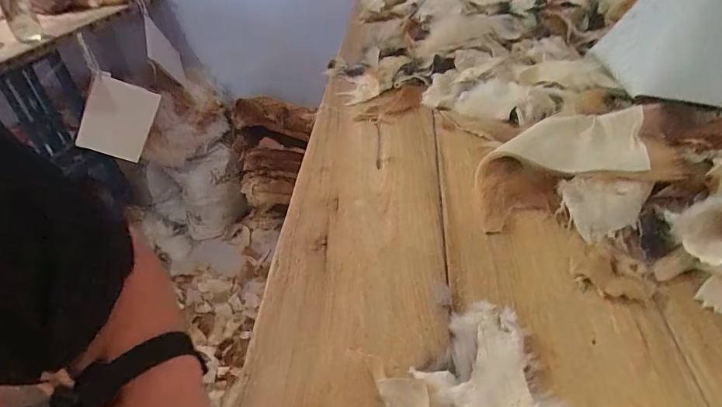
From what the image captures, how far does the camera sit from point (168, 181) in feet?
5.53

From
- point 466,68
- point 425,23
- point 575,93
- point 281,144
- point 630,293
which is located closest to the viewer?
point 630,293

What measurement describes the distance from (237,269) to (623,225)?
148.6 centimetres

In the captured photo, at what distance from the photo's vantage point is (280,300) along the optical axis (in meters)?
0.49

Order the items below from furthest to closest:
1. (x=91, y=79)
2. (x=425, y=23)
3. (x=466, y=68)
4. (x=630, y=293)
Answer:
(x=91, y=79), (x=425, y=23), (x=466, y=68), (x=630, y=293)

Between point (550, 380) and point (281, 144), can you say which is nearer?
point (550, 380)

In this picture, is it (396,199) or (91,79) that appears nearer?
(396,199)

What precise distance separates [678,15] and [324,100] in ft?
1.93

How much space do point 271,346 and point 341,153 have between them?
1.150 feet

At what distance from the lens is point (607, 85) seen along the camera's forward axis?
2.364 feet

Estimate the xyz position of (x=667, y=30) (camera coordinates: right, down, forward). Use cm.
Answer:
(47.6, -26.8, 67.8)

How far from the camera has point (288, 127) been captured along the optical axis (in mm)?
1585

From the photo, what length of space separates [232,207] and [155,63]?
0.60 metres

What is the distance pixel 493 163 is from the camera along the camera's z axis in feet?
1.98

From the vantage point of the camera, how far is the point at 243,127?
1.66 m

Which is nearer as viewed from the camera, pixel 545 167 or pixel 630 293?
pixel 630 293

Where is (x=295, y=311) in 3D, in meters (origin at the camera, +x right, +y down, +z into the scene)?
(-0.072, 0.119, 0.480)

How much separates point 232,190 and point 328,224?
126.5 cm

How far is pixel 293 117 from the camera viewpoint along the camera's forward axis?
1550 mm

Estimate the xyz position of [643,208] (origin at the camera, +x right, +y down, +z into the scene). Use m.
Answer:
(0.353, 0.006, 0.544)

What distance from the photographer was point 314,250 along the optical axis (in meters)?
0.54

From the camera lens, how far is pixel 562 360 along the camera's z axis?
0.41 metres

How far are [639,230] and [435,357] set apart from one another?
12.11 inches
